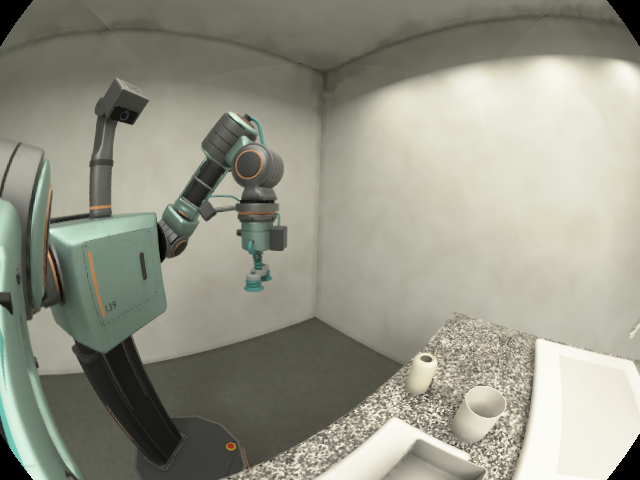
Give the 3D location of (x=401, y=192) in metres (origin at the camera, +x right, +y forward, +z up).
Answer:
(0.605, 1.575, 0.353)

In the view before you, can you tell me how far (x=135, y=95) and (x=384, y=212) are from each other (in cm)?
168.1

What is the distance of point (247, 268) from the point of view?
188.8 centimetres

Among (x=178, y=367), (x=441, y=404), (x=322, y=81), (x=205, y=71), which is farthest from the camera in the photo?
(x=322, y=81)

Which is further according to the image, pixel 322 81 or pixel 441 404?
pixel 322 81

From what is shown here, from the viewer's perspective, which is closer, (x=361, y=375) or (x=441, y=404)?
(x=441, y=404)

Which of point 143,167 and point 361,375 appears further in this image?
point 361,375

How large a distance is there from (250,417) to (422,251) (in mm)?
1627

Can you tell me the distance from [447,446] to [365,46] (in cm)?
242.9

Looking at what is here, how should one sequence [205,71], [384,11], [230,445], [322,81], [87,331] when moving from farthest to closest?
[322,81], [205,71], [384,11], [230,445], [87,331]

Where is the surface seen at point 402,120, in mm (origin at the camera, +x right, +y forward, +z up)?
(628, 1472, 910)

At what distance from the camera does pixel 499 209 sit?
104.3 centimetres

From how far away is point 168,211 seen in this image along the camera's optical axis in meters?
0.547

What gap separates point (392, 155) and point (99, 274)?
178.7 cm

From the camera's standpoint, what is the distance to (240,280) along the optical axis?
185.8cm

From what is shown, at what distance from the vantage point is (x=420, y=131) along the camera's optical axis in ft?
4.525

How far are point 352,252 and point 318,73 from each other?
6.429ft

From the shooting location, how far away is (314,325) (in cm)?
232.4

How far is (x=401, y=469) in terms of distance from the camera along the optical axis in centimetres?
19.5

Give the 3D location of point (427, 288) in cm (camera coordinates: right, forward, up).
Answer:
(77.4, 147.1, -34.9)

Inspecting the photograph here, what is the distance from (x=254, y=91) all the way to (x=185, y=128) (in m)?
0.697

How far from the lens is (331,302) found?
7.493 ft

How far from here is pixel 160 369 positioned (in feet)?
4.290
